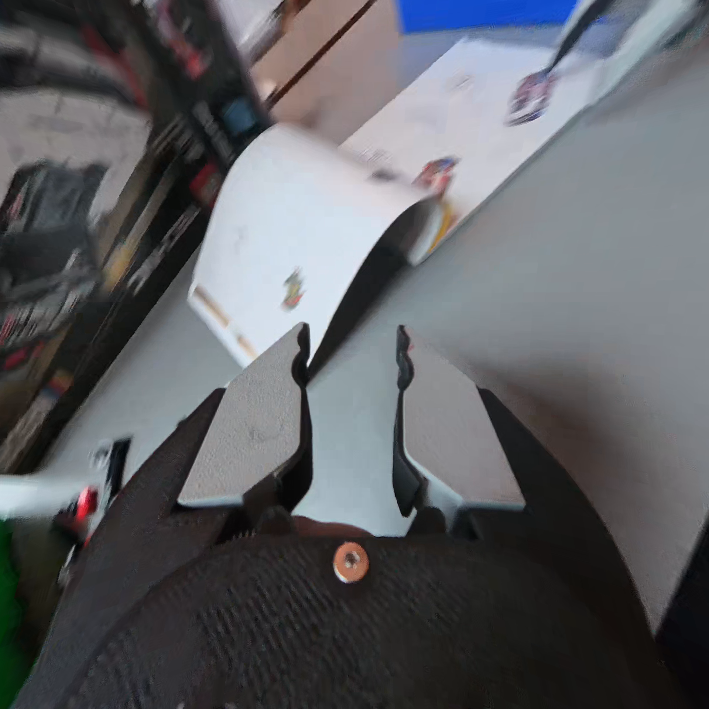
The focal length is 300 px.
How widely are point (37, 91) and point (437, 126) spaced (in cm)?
34.0

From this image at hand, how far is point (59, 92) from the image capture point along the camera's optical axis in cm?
23.0

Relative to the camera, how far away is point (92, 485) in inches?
10.41

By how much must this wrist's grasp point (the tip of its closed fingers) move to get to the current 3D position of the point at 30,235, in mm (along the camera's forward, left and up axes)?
(90, 264, 82)

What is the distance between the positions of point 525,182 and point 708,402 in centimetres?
20.4

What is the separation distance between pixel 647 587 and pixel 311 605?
0.19 meters

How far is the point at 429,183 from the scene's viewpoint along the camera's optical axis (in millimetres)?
286

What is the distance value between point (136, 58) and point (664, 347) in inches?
18.25

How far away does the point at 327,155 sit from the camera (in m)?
0.25

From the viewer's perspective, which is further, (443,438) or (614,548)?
(443,438)

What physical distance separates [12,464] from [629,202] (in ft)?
1.86

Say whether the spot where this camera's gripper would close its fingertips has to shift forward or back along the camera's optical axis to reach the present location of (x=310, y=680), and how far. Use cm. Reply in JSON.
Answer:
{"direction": "back", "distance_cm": 11.4}

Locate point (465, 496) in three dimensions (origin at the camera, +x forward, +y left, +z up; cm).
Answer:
(6.3, -2.4, -3.0)

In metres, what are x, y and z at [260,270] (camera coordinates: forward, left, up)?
(0.263, 0.083, 0.074)

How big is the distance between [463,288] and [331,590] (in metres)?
0.23

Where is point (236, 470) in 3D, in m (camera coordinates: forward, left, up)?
(0.068, 0.027, -0.027)

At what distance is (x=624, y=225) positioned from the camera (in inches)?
8.55

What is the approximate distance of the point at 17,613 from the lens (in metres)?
0.23

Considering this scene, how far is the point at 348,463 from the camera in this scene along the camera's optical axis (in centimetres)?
20.8

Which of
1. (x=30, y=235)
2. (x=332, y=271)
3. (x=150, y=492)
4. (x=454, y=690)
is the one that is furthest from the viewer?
(x=30, y=235)

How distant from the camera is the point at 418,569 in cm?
4.9

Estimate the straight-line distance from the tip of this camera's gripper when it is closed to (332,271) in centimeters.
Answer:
8.0

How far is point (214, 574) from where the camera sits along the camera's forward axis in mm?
48

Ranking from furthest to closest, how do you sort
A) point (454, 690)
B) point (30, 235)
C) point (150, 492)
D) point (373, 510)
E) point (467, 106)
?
point (467, 106)
point (30, 235)
point (373, 510)
point (150, 492)
point (454, 690)

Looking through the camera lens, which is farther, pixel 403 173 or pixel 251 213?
pixel 403 173

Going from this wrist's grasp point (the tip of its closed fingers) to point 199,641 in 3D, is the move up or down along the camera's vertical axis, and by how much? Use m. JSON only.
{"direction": "down", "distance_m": 0.055}

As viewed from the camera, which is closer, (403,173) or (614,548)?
(614,548)
